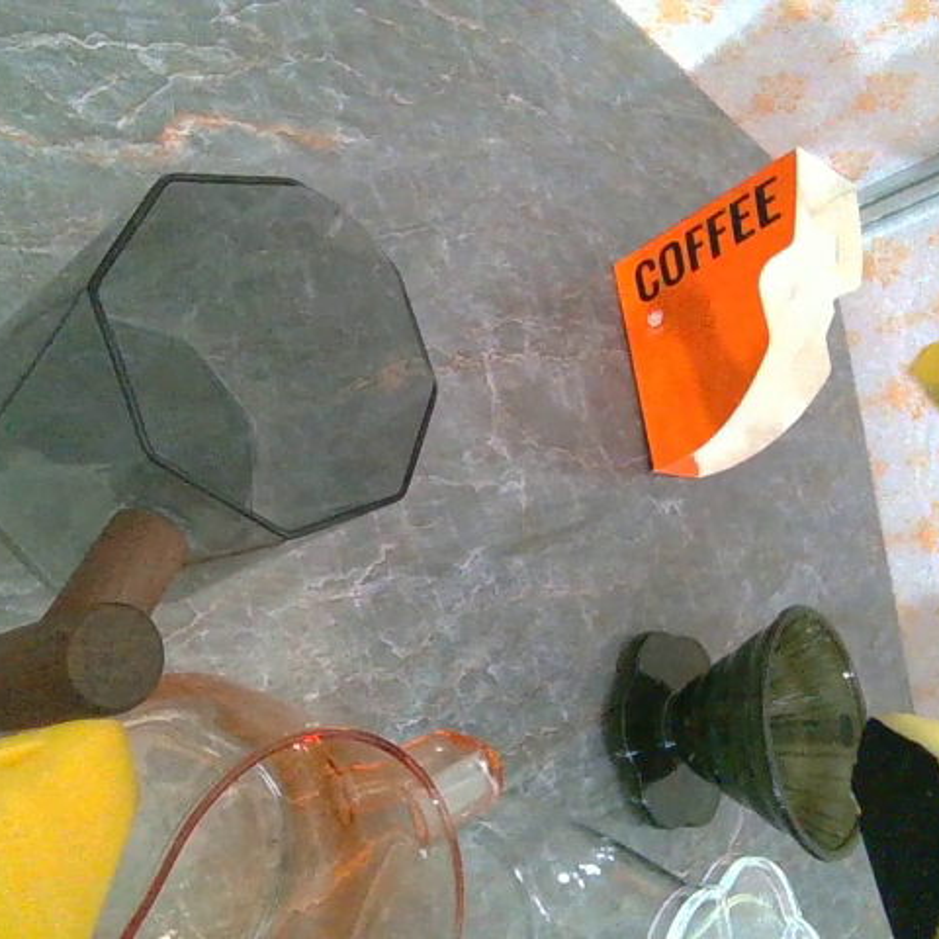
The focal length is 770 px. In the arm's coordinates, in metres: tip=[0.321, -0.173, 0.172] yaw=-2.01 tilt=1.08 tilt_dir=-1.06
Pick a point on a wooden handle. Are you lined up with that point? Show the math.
Wooden handle: pixel (22, 673)
Going straight down, the gripper lands at: (46, 754)
Error right in the image ≈ -0.031 m
Error up in the image ≈ 0.013 m
Image right, in the arm's axes = (cos(yaw), sin(yaw)) = (cos(-2.01), sin(-2.01)) = (-0.425, -0.905)
Image up, in the arm's axes = (-sin(yaw), cos(yaw)) = (0.905, -0.425)
Move = error right × image right + error up × image up = -0.031 × (-0.425, -0.905) + 0.013 × (0.905, -0.425) = (0.025, 0.023) m
Target = tip + move = (0.321, -0.173) + (0.025, 0.023) = (0.346, -0.150) m
Distance to move = √(0.025² + 0.023²) = 0.034 m
Lined up (within 0.02 m)? 0.034 ≥ 0.02, so no
